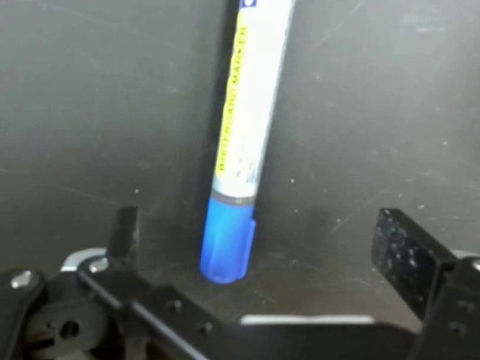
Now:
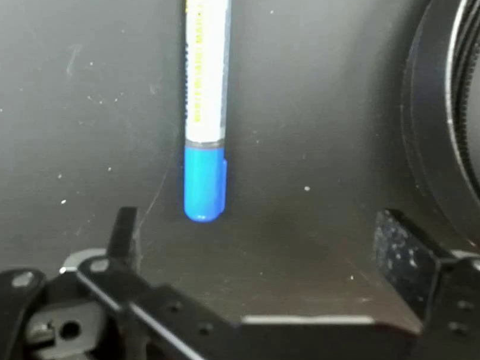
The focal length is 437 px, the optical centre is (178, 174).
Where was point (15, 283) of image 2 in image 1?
on the gripper
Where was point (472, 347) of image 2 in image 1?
on the gripper
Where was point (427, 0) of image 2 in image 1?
out of view
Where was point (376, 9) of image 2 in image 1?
out of view
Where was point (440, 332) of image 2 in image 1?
on the gripper
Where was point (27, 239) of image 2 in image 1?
[187, 6]
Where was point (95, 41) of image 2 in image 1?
out of view
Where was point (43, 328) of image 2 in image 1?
on the gripper
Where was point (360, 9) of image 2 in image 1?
out of view
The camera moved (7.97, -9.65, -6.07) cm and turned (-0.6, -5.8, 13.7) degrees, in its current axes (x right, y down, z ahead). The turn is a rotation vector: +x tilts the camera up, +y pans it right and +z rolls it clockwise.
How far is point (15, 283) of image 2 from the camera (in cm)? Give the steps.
Match in image 1: it moves with the camera, so can't triangulate
Depth by eye ≈ 10.5 cm
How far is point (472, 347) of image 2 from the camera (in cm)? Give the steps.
Match in image 1: it moves with the camera, so can't triangulate
Depth by eye ≈ 8.0 cm
